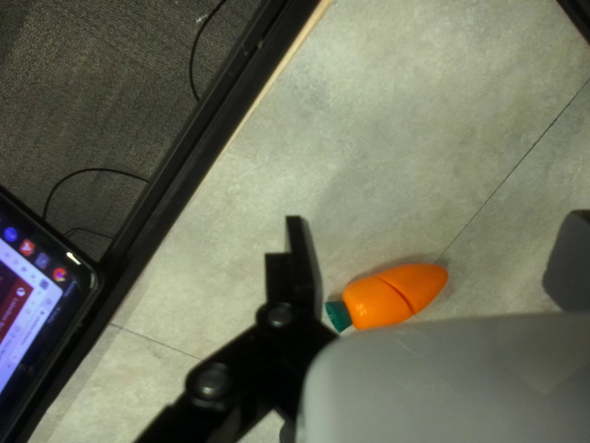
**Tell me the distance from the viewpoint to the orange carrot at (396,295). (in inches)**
10.8 inches

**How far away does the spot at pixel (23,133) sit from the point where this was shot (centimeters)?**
93.4 centimeters

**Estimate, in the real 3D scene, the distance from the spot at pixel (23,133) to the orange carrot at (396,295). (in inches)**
37.7 inches

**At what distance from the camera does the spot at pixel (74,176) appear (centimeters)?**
100.0 centimeters

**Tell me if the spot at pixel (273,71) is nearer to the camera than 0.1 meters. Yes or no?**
No

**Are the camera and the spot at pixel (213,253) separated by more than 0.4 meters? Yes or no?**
No

